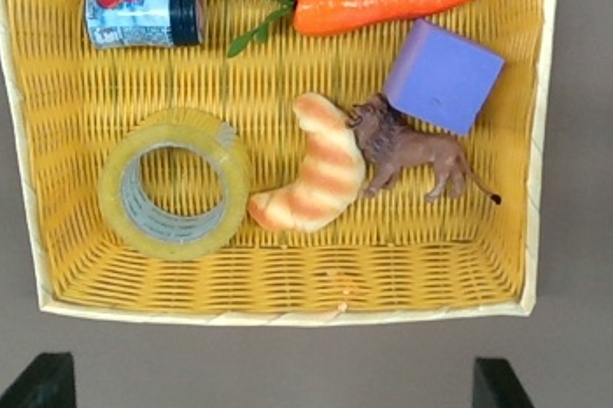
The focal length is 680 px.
If the arm slides the striped toy croissant @ [307, 204] to the left in the image, does that move it toward or away from the tape @ [158, 233]?
[A] away from
[B] toward
Answer:
B
Which way would a fan aimed from the striped toy croissant @ [307, 204] at the tape @ [158, 233] push the air, left or right as seen by the camera?
[A] left
[B] right
Answer:
A
To remove the part of the yellow basket @ [400, 260] from the shot by discarding one half, left or right, which half goes?
[A] right
[B] left
Answer:
A
